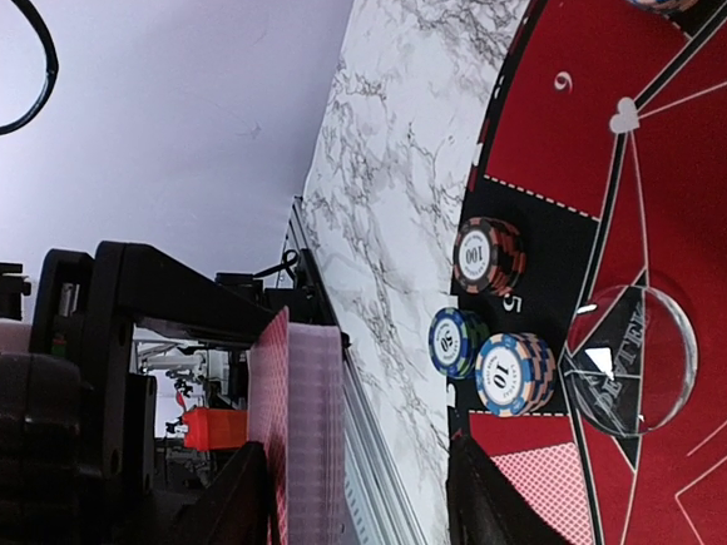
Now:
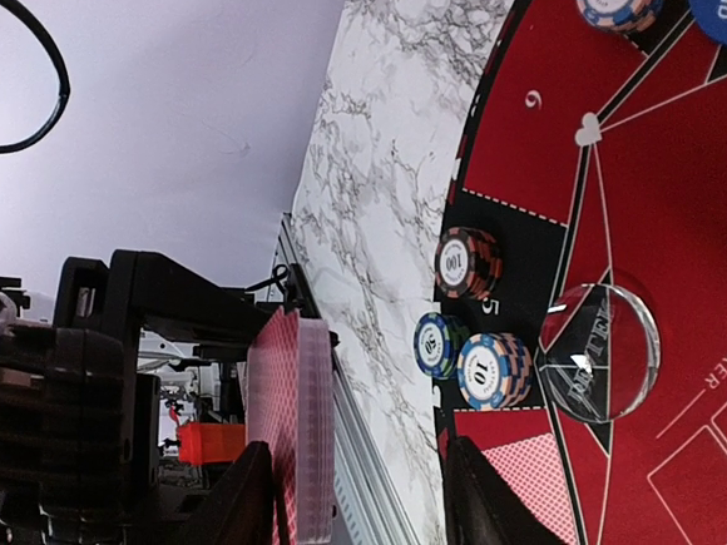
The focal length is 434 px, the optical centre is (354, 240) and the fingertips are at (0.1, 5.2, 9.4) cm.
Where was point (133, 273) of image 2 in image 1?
[120, 269]
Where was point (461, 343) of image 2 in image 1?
[480, 342]
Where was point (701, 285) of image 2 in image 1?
out of view
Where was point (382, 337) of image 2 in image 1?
[395, 329]
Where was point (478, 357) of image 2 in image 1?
[498, 359]
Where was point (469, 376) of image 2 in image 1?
[488, 378]
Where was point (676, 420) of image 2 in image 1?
[710, 437]
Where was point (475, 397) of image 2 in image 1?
[494, 401]
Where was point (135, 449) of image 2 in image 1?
[126, 458]
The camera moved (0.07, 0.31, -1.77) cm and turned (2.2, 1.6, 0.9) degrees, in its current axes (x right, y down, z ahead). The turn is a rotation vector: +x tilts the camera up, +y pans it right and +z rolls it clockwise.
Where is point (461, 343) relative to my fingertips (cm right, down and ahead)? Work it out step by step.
Same point in image 1: (480, 342)
Lens distortion: small
Without the rotation = (480, 342) rotated by (-2.2, -1.6, -0.9) degrees = (470, 357)
Disparity in y = 357 - 343 = 14 px
Pixels from centre = 357 - 240 = 117 px
Depth = (focal length * move down - pixels from centre * move ahead) / disparity = (434 * 0.31 - 117 * (-1.77)) / 14 = (134.54 - (-207.09)) / 14 = 341.63 / 14 = 24.4 cm
Right of the camera ≈ 6.3 cm
Down from the camera ≈ 6.0 cm
From the fingertips = (right, down, depth) - fingertips = (6.3, 6.0, 24.4) - (0.1, 5.2, 9.4) = (6.2, 0.8, 15.0) cm
Between the fingers? no
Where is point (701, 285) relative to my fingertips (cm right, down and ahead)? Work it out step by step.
Same point in image 1: out of view, so can't triangulate
Depth ≈ 12.2 cm
Right of the camera ≈ 12.6 cm
Down from the camera ≈ 1.6 cm
From the fingertips = (right, down, depth) - fingertips = (12.6, 1.6, 12.2) - (0.1, 5.2, 9.4) = (12.5, -3.6, 2.8) cm
Between the fingers? no
